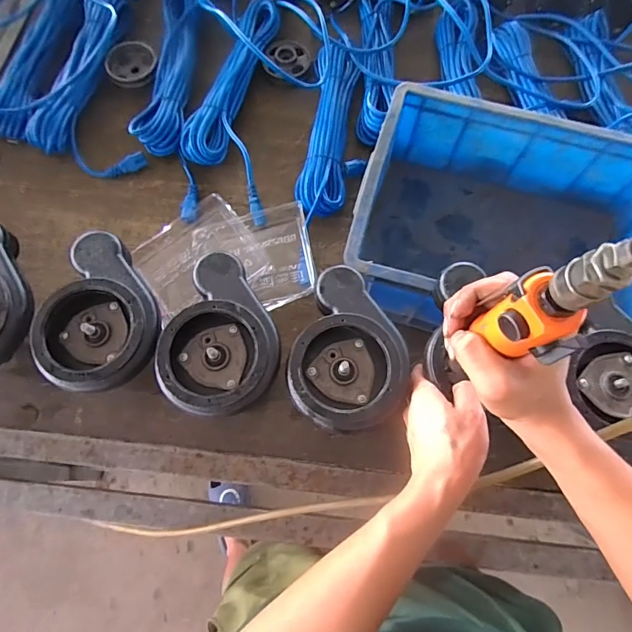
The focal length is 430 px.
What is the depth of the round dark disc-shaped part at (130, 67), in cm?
76.9
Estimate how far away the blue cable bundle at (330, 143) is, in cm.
71.1
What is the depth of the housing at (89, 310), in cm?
45.0
